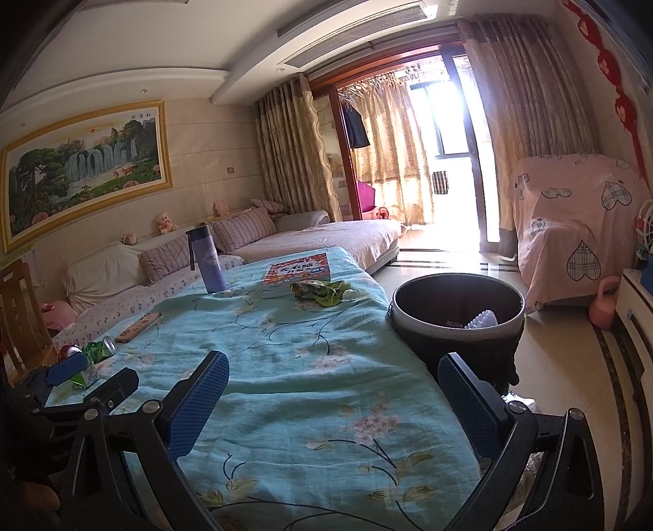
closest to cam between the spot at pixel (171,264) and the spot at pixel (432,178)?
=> The spot at pixel (171,264).
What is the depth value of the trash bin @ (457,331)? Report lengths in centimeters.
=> 25 centimeters.
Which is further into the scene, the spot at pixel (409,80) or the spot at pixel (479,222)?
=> The spot at pixel (409,80).
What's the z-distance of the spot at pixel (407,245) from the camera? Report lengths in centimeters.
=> 265 centimeters.
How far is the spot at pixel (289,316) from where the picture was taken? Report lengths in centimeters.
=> 45 centimeters.
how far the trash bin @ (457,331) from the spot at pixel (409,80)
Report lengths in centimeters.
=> 338 centimeters.
